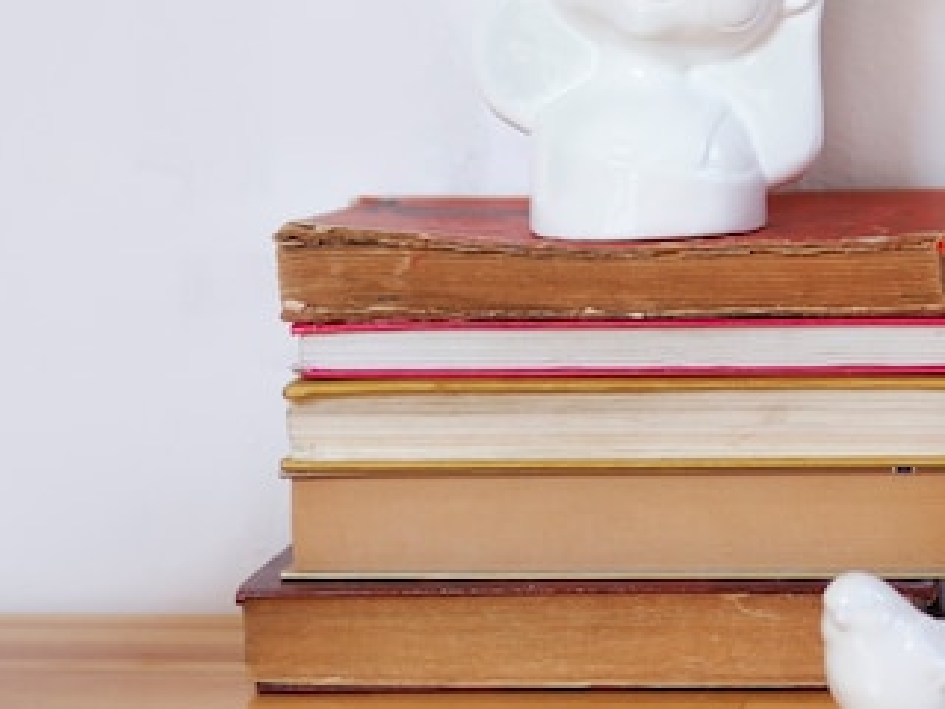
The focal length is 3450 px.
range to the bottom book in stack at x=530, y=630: 1074 mm.
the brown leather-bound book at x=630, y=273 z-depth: 1059 mm.
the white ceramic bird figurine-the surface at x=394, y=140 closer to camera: The white ceramic bird figurine.
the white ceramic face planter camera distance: 1101 mm.
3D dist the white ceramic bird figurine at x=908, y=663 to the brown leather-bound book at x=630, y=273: 148 mm.
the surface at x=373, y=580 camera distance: 1078 mm.
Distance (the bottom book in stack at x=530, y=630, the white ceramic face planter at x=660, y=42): 190 mm.
